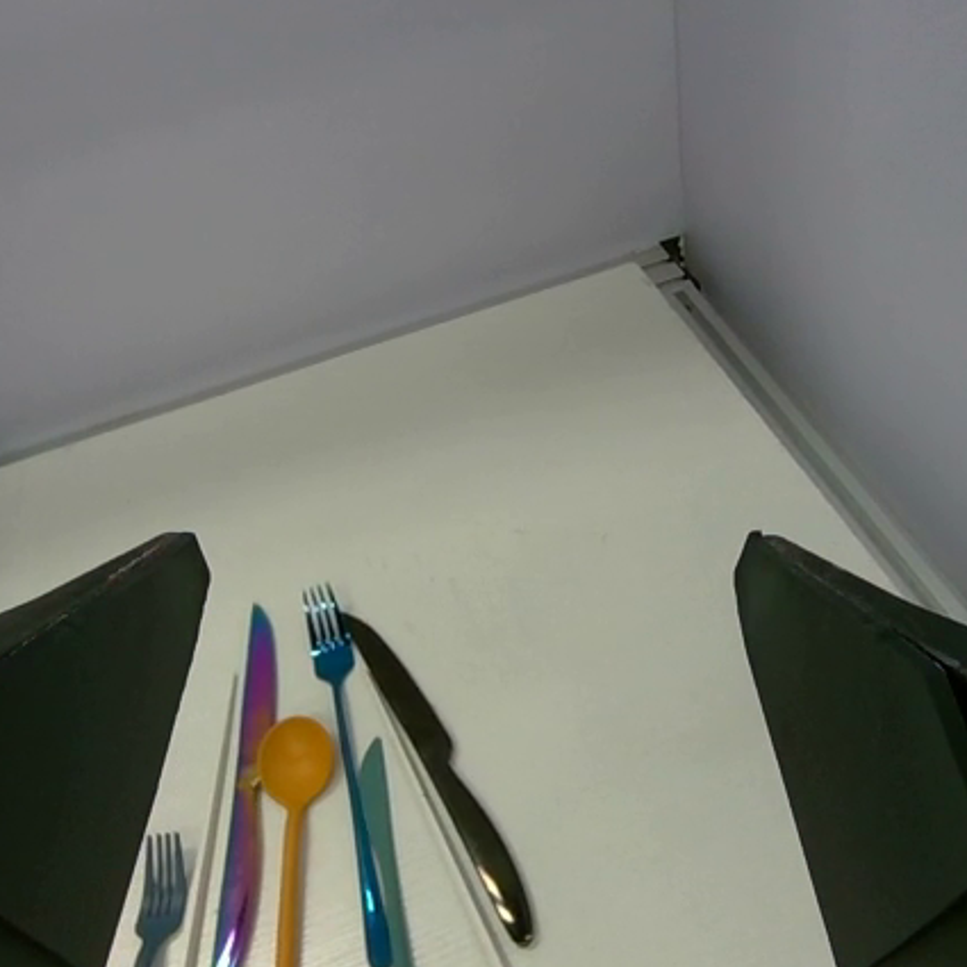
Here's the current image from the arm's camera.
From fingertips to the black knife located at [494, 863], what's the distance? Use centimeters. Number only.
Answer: 32.2
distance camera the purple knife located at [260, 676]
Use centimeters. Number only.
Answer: 51.9
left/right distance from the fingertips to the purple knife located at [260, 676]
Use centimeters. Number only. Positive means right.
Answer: -11.9
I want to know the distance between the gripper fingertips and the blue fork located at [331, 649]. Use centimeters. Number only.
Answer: 39.3
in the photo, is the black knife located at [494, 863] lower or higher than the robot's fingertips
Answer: lower
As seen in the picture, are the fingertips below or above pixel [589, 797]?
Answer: above
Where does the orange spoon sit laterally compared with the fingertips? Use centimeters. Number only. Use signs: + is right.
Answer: -8.8
